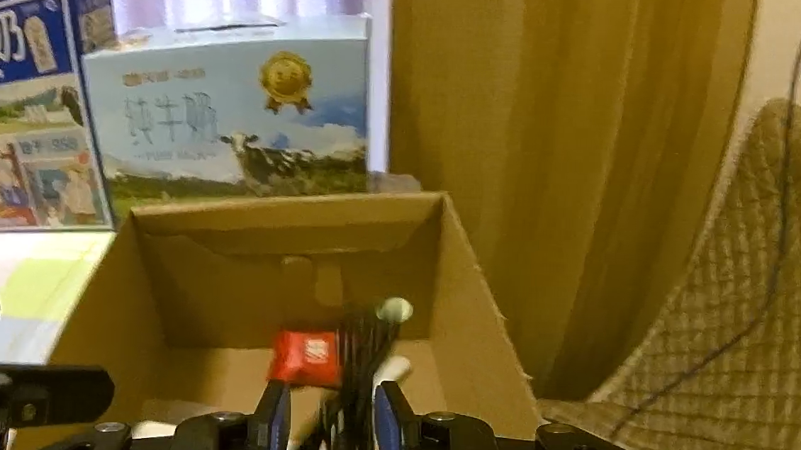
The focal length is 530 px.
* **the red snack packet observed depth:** 36.9 cm.
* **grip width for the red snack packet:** 4.6 cm.
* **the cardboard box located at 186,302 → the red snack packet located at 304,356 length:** 9.5 cm.
